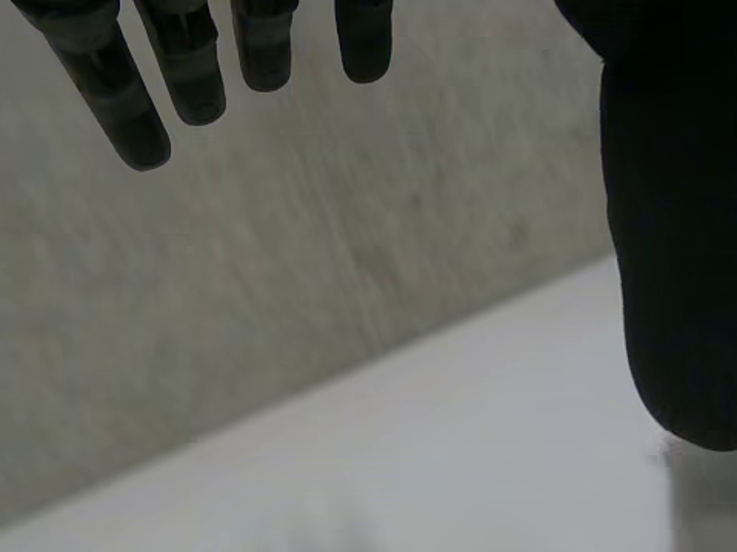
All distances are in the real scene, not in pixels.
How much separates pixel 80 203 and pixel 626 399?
1.628 feet

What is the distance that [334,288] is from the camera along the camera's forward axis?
65.3 centimetres

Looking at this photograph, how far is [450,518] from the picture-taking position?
343 mm

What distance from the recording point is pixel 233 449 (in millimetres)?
561

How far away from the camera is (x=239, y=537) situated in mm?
408

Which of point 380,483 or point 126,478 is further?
point 126,478

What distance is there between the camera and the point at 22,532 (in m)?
0.542

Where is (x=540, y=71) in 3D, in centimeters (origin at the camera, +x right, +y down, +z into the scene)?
(20.1, -23.8, 71.2)

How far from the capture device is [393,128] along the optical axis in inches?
26.00

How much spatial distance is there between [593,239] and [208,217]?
18.31 inches

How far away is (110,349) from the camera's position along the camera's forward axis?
58.6 centimetres

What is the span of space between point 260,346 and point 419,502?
0.305 metres

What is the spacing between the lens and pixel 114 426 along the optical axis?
592 mm

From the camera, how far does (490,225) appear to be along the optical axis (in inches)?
27.83

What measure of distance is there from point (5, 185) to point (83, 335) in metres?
0.150

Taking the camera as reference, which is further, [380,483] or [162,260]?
[162,260]

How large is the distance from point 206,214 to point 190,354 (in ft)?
0.463

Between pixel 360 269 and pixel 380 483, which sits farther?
pixel 360 269

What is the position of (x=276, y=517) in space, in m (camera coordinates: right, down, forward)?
(-0.065, 0.170, 0.417)

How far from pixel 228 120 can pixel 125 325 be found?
0.223 meters

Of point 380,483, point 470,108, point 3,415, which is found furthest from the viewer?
point 470,108

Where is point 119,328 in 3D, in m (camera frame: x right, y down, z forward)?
(-0.240, 0.051, 0.587)

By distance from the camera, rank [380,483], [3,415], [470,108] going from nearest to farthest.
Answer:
1. [380,483]
2. [3,415]
3. [470,108]
